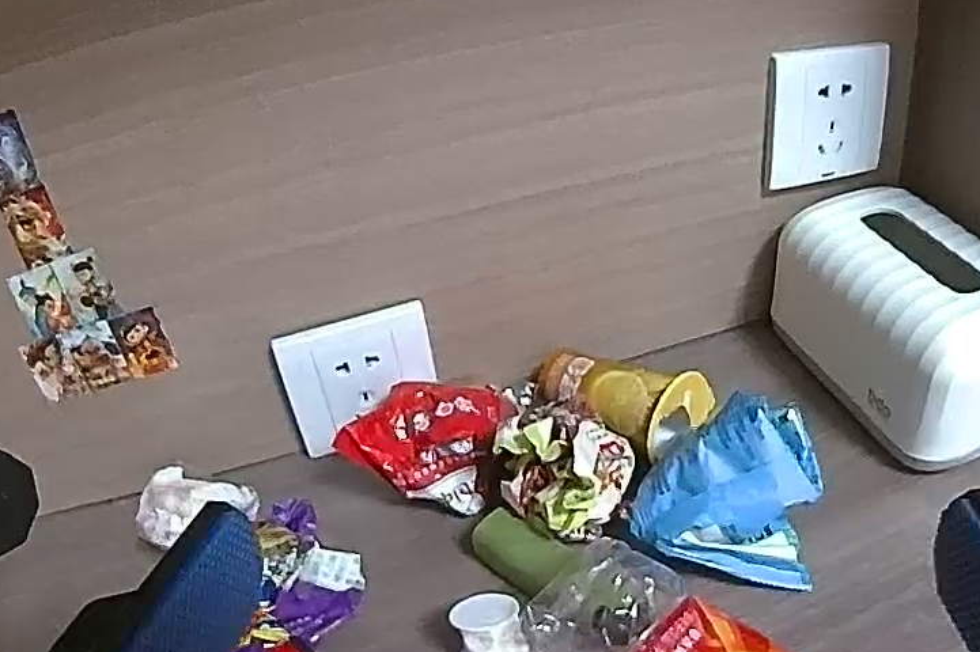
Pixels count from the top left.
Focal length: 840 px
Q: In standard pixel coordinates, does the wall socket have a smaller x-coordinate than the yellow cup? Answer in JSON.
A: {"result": "no"}
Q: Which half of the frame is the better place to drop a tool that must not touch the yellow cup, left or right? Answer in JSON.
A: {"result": "left"}
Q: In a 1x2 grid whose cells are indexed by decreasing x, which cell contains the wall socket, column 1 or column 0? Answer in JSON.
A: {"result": "column 0"}
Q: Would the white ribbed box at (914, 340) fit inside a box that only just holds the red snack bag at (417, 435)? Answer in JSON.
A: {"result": "no"}
